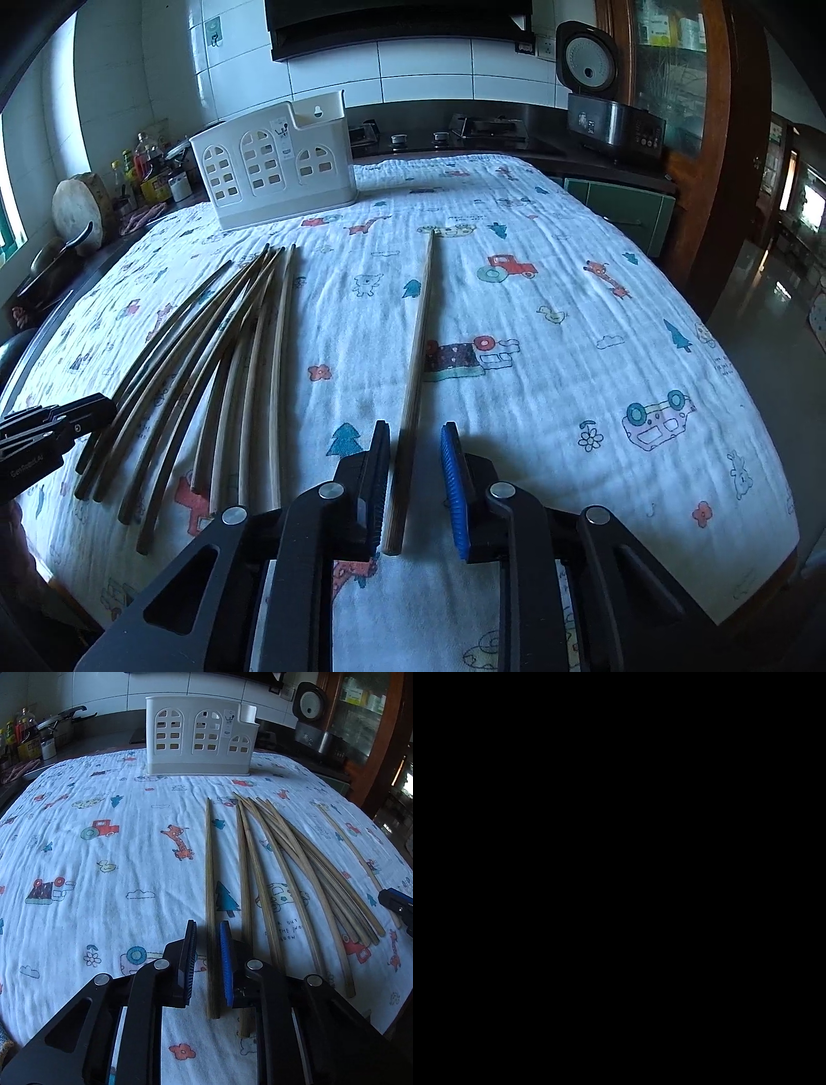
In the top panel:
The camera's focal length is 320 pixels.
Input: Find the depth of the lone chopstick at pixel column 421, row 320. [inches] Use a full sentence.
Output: The lone chopstick at pixel column 421, row 320 appears at a camera distance of 7.0 inches.
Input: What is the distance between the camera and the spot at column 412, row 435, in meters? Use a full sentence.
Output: From where the picture was taken, the spot at column 412, row 435 is about 0.130 meters away.
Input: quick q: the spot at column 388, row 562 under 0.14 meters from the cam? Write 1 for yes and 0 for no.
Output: 1
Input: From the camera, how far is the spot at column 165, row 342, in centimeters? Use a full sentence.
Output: The z-distance from the camera to the spot at column 165, row 342 is 19.5 centimeters.
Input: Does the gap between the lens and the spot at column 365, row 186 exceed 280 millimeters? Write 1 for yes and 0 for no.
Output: 1
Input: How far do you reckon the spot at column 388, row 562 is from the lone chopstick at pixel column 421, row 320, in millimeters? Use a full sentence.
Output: As the crow flies, the spot at column 388, row 562 to the lone chopstick at pixel column 421, row 320 is 124 millimeters.
